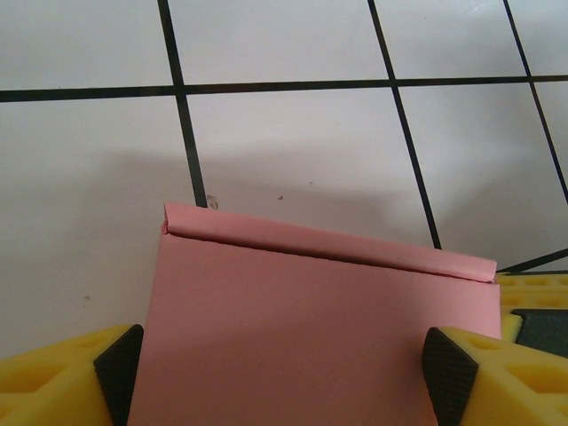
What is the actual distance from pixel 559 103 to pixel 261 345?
0.235 metres

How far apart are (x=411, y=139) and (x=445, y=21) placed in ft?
0.254

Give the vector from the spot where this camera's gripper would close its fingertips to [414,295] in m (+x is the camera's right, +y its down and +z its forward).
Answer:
(0.035, -0.012, 0.002)

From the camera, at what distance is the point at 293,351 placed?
0.081 metres

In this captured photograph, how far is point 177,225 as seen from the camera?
0.259 ft

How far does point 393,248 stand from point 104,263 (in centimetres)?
9.0

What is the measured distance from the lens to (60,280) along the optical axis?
0.353 ft

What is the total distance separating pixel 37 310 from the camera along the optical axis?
10.4cm

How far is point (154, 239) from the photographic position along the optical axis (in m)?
0.119

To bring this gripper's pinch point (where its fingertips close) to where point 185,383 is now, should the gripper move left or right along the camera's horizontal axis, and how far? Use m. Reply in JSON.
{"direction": "left", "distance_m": 0.022}

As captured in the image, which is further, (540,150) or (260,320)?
(540,150)

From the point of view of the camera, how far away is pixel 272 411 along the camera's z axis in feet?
0.253

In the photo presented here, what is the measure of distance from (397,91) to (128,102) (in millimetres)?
119

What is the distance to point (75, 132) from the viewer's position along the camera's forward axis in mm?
117

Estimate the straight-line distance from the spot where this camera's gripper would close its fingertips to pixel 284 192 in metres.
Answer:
0.062

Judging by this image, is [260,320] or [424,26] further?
[424,26]

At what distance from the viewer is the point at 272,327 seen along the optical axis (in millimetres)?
81

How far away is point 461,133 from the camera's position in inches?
6.93

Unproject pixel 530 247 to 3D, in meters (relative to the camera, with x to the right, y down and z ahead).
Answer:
(0.127, 0.016, 0.178)

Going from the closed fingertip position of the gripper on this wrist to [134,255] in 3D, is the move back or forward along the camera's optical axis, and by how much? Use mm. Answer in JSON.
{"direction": "forward", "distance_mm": 22}

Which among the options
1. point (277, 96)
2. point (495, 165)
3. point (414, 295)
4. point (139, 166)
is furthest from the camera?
point (495, 165)

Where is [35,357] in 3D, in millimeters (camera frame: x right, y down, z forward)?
(-52, 30, 74)

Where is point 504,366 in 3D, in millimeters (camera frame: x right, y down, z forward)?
(44, 30, 69)

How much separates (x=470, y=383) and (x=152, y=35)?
0.486ft

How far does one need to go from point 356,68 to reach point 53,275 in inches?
5.74

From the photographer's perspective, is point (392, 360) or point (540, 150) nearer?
point (392, 360)

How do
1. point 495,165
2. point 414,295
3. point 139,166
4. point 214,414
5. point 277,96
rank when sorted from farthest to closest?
point 495,165 → point 277,96 → point 139,166 → point 414,295 → point 214,414
